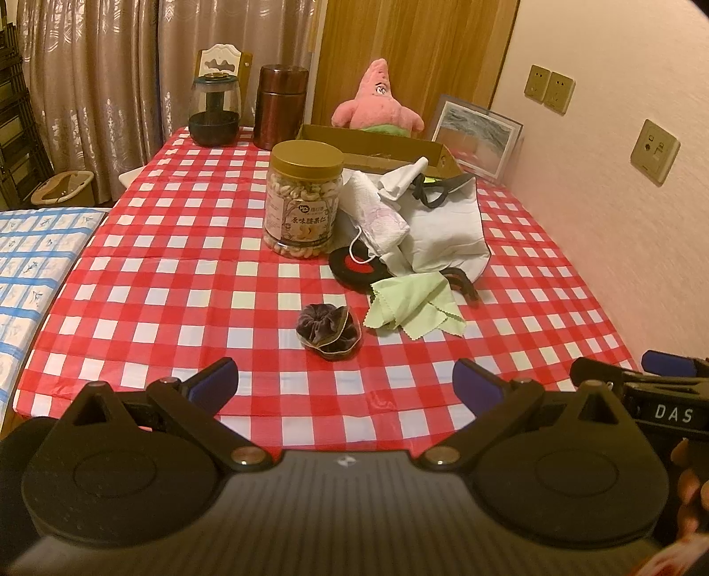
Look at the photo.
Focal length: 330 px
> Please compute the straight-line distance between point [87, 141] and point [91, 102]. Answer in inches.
approximately 9.4 inches
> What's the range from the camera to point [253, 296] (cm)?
approximately 37.8 centimetres
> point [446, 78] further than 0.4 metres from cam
yes
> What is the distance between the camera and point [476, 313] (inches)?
approximately 16.1 inches
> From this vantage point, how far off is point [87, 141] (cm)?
approximately 135.0 centimetres
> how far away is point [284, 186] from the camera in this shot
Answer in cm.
approximately 38.2 centimetres
